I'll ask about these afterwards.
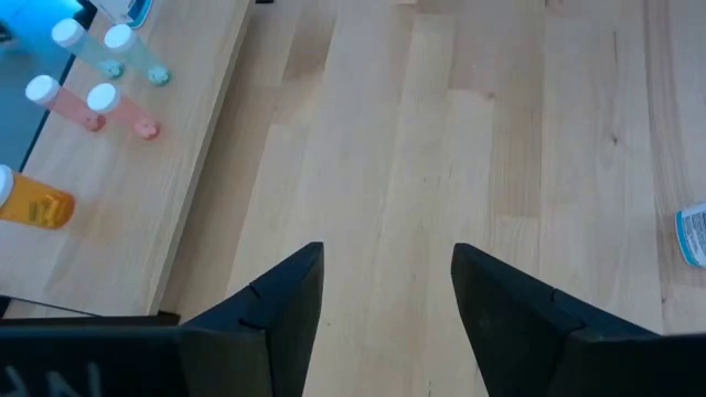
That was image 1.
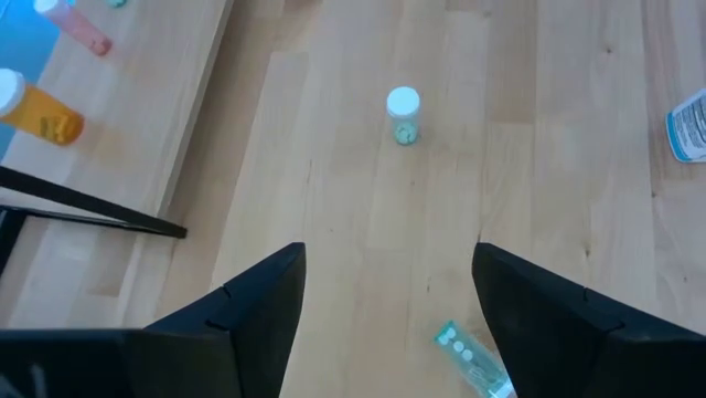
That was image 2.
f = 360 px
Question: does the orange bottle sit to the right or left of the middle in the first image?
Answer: left

